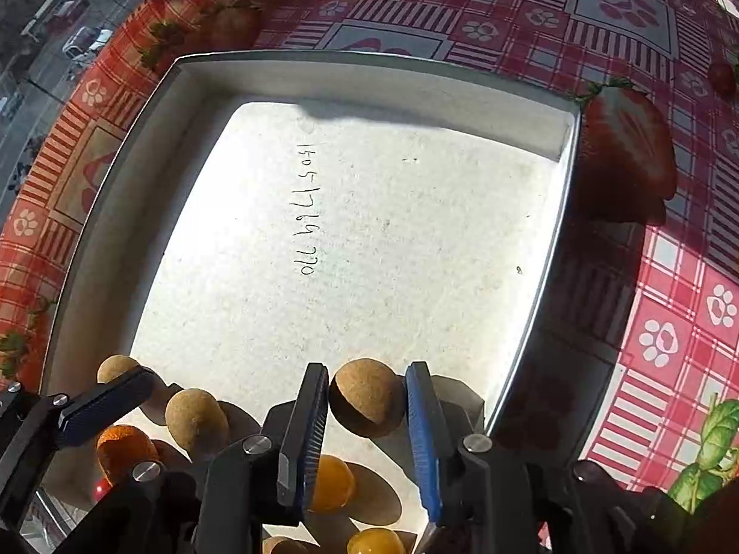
Query: Give your best guess for how wide the tan fruit located at <367, 397> is. Give it in inches.
Result: 1.1 inches
